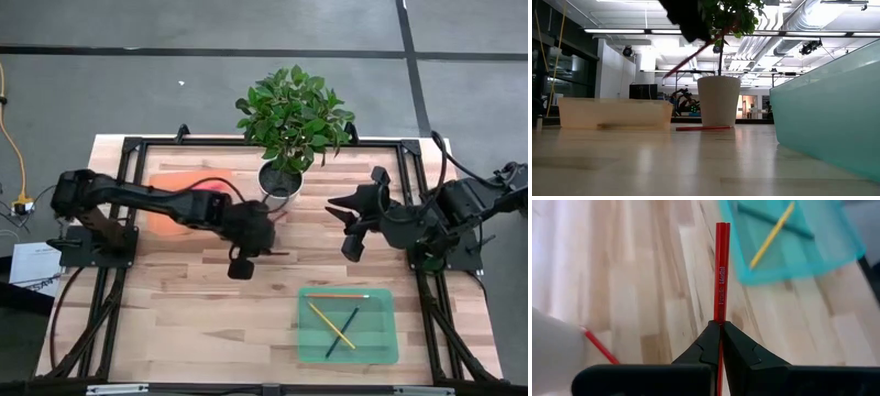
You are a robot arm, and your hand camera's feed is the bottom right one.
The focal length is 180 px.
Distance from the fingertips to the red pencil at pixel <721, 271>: 3.7 centimeters.
